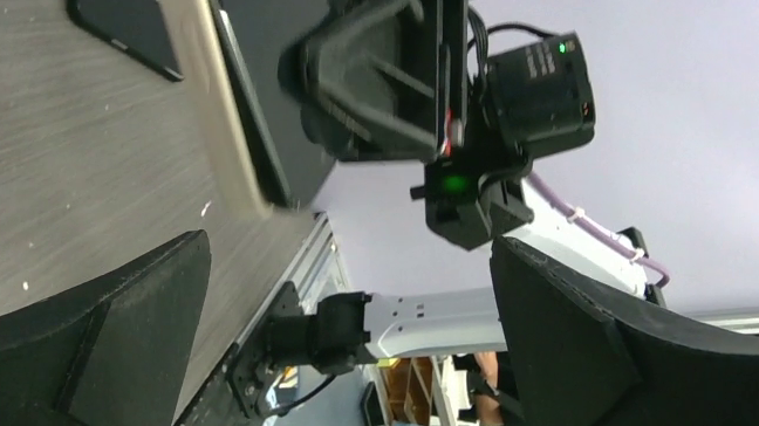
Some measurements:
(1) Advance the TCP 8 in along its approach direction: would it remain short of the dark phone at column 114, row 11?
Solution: Yes
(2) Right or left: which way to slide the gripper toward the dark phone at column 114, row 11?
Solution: Left!
